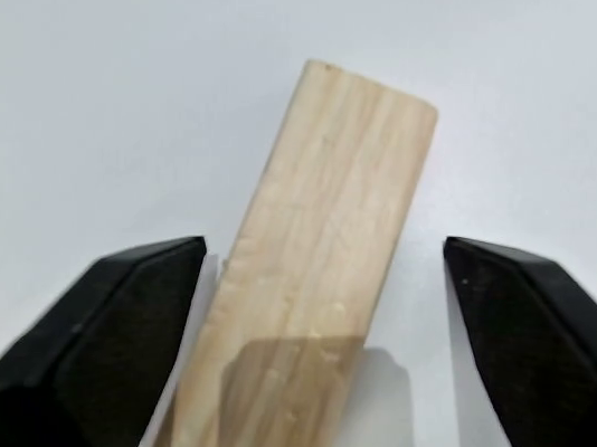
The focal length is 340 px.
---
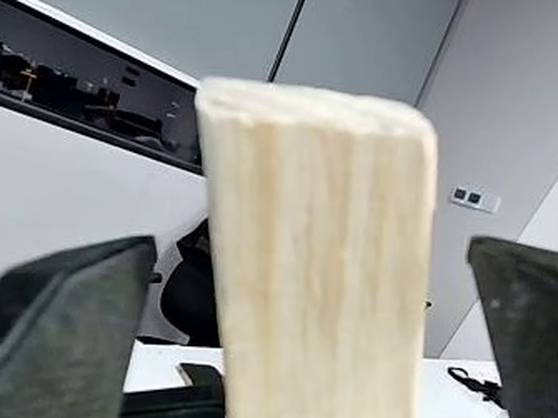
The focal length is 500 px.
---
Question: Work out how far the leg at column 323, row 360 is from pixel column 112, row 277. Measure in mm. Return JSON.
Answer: {"answer_mm": 41}

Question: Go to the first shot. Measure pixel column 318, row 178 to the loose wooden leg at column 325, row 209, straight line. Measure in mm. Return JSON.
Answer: {"answer_mm": 9}

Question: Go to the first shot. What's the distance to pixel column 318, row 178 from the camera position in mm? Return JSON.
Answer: {"answer_mm": 87}

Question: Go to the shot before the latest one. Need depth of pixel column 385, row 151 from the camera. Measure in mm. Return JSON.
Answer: {"answer_mm": 87}

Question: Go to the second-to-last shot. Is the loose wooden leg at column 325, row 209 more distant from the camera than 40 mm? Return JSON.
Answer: {"answer": true}

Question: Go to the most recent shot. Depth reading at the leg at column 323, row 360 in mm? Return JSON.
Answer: {"answer_mm": 93}

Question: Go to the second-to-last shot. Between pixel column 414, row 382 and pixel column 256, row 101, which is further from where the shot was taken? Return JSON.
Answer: {"answer": "pixel column 256, row 101"}

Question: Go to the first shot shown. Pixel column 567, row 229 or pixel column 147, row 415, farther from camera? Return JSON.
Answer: {"answer": "pixel column 567, row 229"}

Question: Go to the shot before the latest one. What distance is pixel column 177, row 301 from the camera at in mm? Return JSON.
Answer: {"answer_mm": 89}

